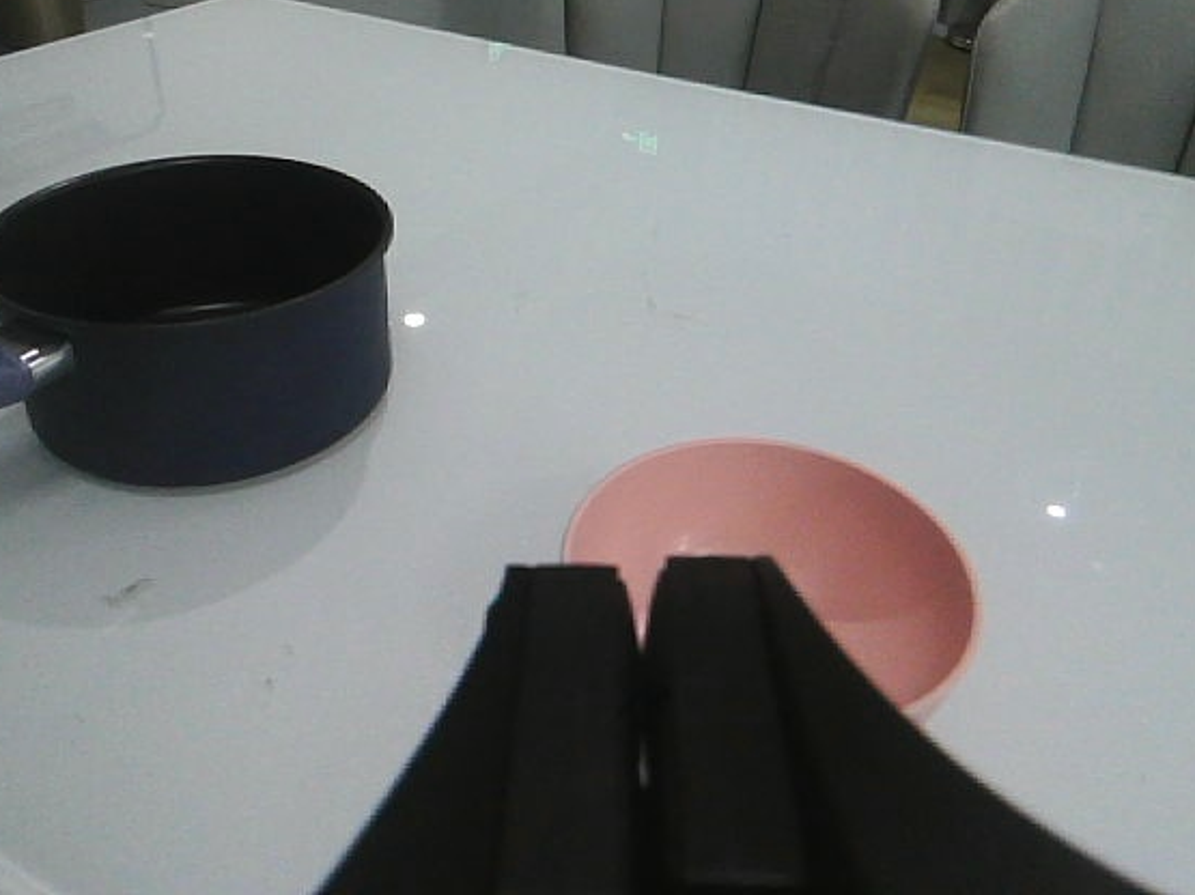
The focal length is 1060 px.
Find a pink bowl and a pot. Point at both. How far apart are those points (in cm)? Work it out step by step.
Pink bowl: at (877, 571), depth ≈ 38.9 cm
Pot: at (188, 336), depth ≈ 40.4 cm
Gap in the image plane ≈ 27.2 cm
Depth gap = 40.4 - 38.9 = 1.5 cm
Straight-line distance = √(gap in the image plane² + depth gap²) = √(27.2² + 1.5²) = 27.2 cm
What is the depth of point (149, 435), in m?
0.429
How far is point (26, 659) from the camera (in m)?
0.372
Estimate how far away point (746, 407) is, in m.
0.527
